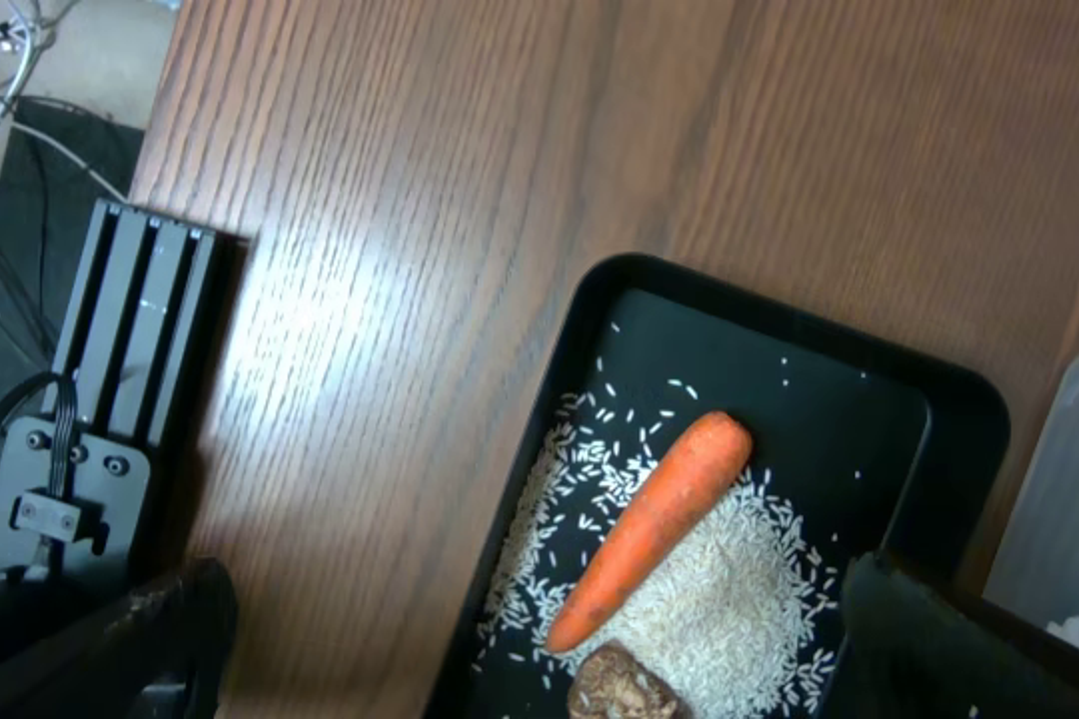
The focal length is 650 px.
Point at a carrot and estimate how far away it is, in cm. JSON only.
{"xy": [692, 478], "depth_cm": 27.7}
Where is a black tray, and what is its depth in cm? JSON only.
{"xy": [880, 428], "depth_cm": 29.8}
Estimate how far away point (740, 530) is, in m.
0.298
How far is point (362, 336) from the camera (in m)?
0.308
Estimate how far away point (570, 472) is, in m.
0.305
